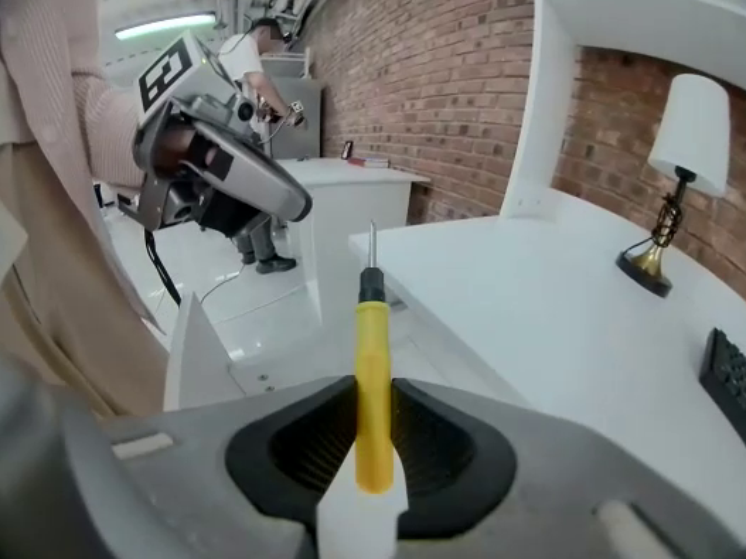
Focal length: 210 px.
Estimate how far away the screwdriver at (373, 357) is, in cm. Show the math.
Actual span ≈ 1.8 cm
Edges: (355, 358), (389, 357)
Span in the image = sqrt((389 - 355)^2 + (358 - 357)^2) = 34 px
Depth = focal length * actual span / span in the image = 210 * 1.8 / 34 = 11.1 cm
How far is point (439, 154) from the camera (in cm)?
87.7
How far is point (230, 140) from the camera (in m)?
0.12
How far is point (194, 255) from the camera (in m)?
1.62
